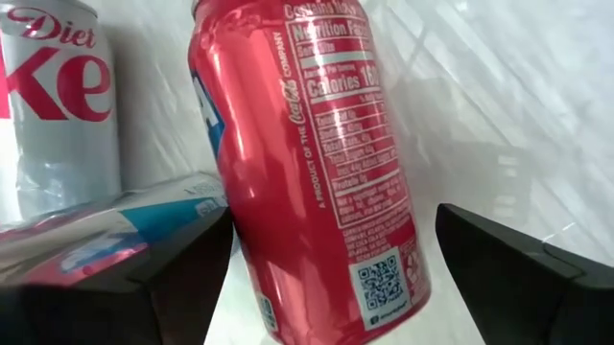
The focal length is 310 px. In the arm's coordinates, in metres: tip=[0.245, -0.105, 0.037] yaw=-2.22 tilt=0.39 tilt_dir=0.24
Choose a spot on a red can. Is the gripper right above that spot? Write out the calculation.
Red can: at (307, 164)
Where the gripper would land: (335, 224)
Error right in the image ≈ -0.004 m
Error up in the image ≈ 0.023 m
Image right, in the arm's axes = (cos(yaw), sin(yaw)) = (cos(-2.22), sin(-2.22)) = (-0.605, -0.797)
Image up, in the arm's axes = (-sin(yaw), cos(yaw)) = (0.797, -0.605)
Move = error right × image right + error up × image up = -0.004 × (-0.605, -0.797) + 0.023 × (0.797, -0.605) = (0.021, -0.011) m
Goal = tip + move = (0.245, -0.105) + (0.021, -0.011) = (0.266, -0.116) m
Distance to move = √(0.021² + (-0.011)²) = 0.024 m
Lined up (within 0.02 m)? 0.024 ≥ 0.02, so no
